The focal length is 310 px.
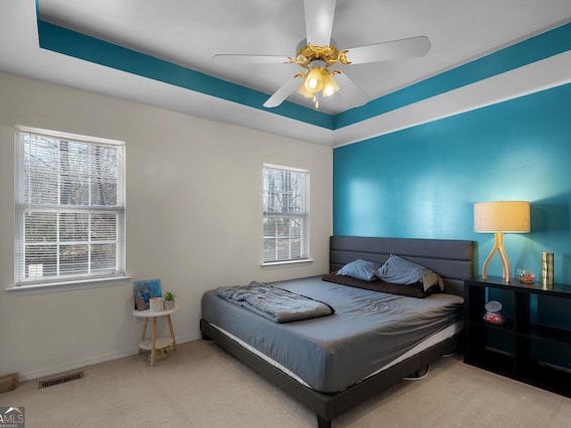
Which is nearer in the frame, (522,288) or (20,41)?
(20,41)

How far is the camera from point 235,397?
2303 mm

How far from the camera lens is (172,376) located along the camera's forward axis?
8.57 ft

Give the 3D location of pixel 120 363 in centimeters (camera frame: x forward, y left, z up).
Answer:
(287, 152, -138)

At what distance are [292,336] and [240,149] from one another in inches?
95.7

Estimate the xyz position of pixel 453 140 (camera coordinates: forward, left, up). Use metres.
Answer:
(3.48, -1.86, 0.82)

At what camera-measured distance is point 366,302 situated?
2951 millimetres

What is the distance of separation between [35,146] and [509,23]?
397 centimetres

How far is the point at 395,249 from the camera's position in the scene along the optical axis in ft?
12.9

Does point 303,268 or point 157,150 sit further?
point 303,268

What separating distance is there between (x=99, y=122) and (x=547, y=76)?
13.2 feet

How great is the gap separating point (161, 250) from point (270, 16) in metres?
2.38

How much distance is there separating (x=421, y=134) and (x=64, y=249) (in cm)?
396

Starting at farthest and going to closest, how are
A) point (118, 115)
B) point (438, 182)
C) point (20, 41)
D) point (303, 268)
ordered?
1. point (303, 268)
2. point (438, 182)
3. point (118, 115)
4. point (20, 41)

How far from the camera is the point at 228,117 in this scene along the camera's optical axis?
11.8 ft

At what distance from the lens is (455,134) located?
3460 mm

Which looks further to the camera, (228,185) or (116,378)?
(228,185)

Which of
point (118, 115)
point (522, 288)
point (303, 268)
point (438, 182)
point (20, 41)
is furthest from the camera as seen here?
point (303, 268)

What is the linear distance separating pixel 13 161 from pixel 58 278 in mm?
1054

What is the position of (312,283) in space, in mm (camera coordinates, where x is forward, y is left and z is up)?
(3880, -329, -866)

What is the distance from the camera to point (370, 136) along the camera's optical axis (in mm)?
4305

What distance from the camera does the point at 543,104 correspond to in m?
2.87

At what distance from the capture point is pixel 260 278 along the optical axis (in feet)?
13.2
